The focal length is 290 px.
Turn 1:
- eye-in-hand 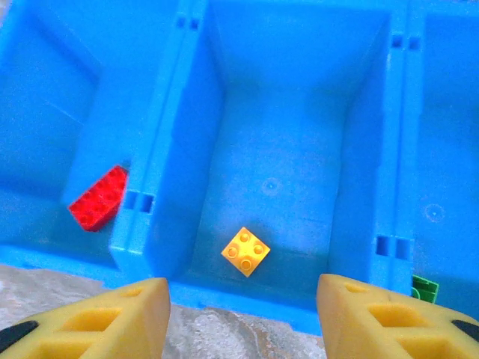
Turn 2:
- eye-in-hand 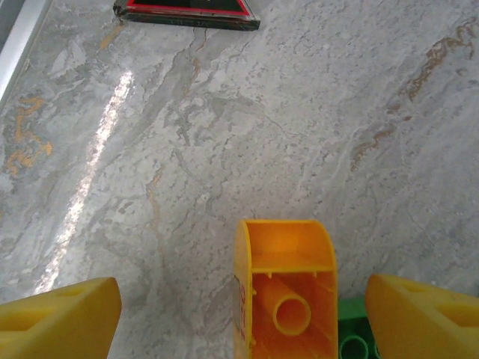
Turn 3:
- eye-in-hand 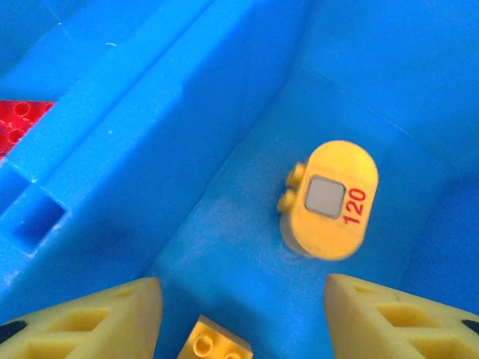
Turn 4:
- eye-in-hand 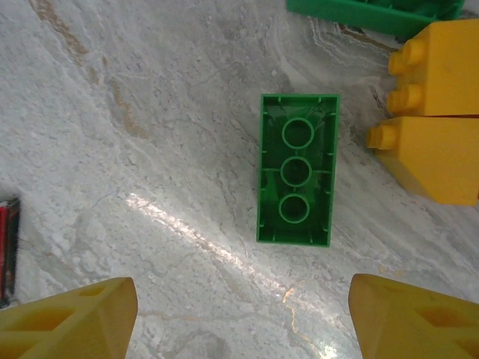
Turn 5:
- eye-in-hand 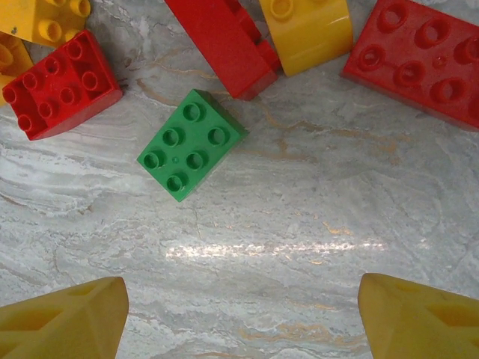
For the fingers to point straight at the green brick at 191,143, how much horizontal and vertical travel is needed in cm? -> Just 2.5 centimetres to the left and 2.7 centimetres up.
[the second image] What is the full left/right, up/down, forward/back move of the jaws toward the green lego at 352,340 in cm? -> It needs 4.7 centimetres to the right, 4.3 centimetres down and 1.3 centimetres forward.
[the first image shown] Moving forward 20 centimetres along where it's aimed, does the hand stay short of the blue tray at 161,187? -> Nope.
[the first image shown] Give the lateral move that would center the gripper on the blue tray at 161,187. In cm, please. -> About 5.2 centimetres to the left.
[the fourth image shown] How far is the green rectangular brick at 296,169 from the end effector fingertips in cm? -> The fingertips are 5.8 centimetres from the green rectangular brick at 296,169.
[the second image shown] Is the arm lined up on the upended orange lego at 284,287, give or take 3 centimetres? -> Yep.
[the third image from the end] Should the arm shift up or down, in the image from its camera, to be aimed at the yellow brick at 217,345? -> Down.
